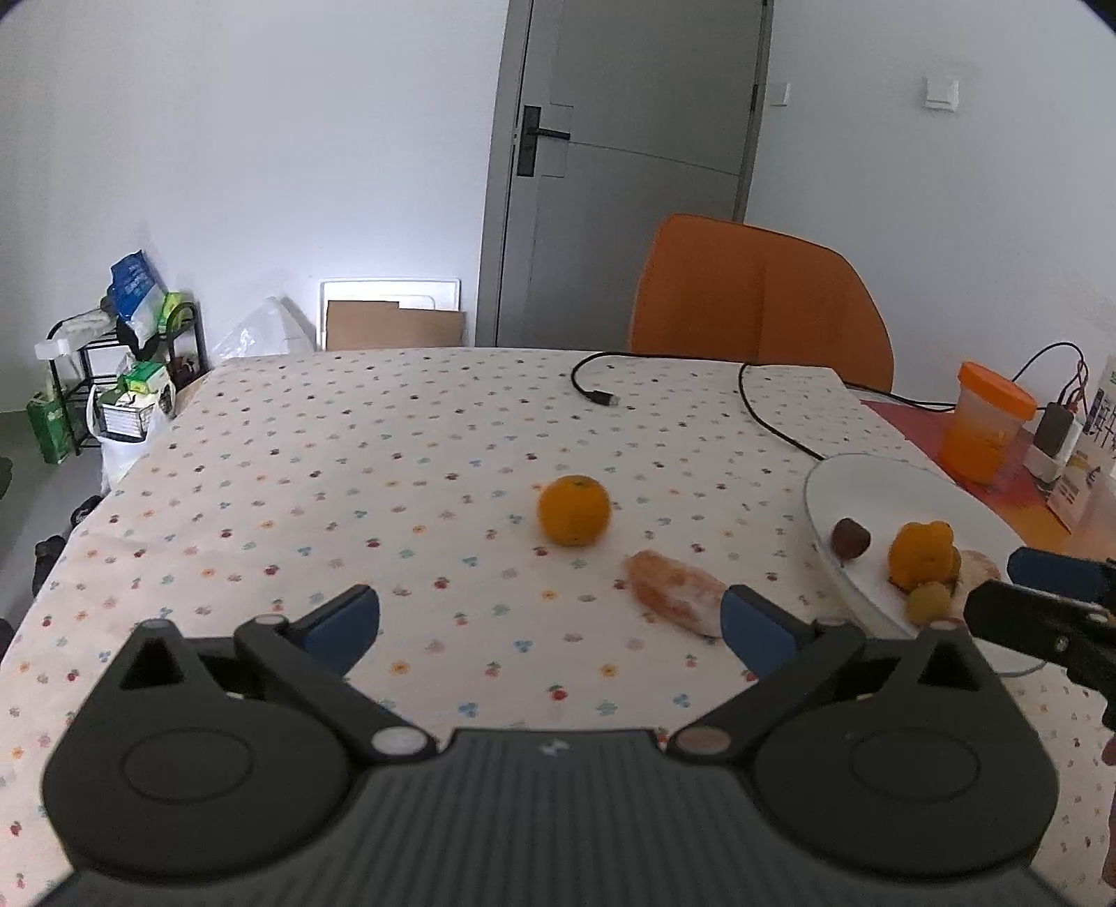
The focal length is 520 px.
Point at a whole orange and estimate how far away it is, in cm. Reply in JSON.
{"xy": [575, 508], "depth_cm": 26.8}
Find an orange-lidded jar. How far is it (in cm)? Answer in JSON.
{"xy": [994, 407], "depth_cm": 37.8}
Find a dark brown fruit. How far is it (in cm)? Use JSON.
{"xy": [850, 540], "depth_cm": 27.3}
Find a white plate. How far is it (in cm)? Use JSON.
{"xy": [881, 492], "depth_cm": 32.2}
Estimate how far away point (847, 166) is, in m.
1.06
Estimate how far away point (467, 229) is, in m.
1.52
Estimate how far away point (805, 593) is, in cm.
25.8
